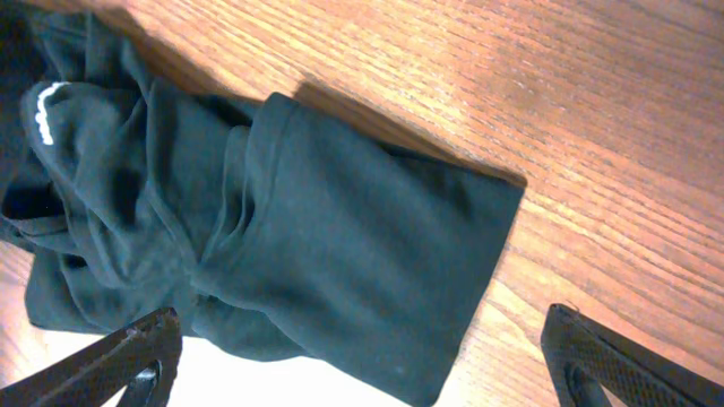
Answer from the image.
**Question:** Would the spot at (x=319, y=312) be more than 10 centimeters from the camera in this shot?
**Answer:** yes

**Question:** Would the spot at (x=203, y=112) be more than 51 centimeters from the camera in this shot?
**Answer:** no

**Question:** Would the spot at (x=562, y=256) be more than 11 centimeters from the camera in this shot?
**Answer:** yes

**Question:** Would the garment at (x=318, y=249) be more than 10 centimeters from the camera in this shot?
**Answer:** yes

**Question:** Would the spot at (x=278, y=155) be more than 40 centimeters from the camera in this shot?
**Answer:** no

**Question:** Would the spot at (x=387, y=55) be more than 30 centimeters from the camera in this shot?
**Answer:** no

